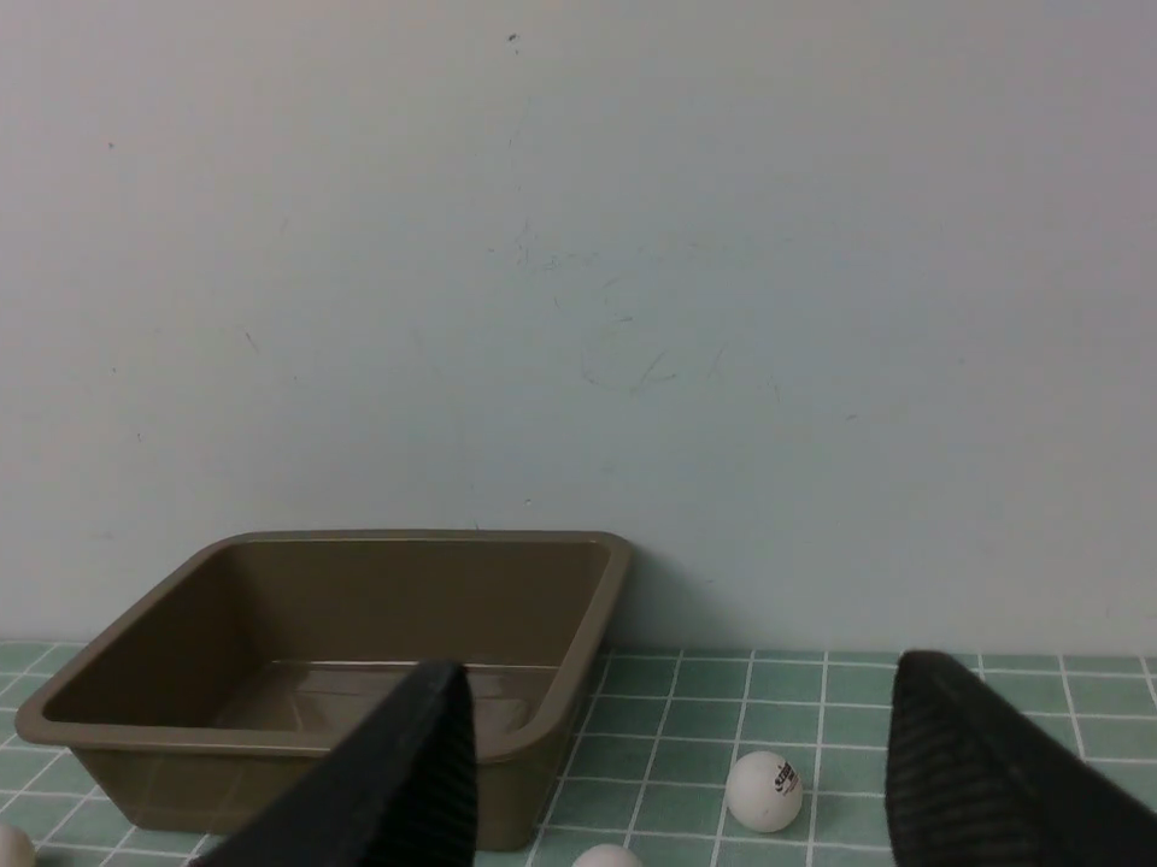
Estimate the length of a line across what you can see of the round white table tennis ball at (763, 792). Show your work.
Actual size ~ 3.9 cm
Endpoints: (726, 792), (803, 792)
Size in pixels = 803 - 726 = 77 px
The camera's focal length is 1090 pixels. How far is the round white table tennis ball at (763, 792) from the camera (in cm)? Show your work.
Distance from the camera = focal length * actual size / size in pixels = 1090 * 3.9 / 77 = 55.2 cm
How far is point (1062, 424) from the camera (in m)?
0.632
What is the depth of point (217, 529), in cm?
77.4
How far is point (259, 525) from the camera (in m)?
0.767
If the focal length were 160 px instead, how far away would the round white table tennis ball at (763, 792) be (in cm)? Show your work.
Distance from the camera = focal length * actual size / size in pixels = 160 * 3.9 / 77 = 8.1 cm
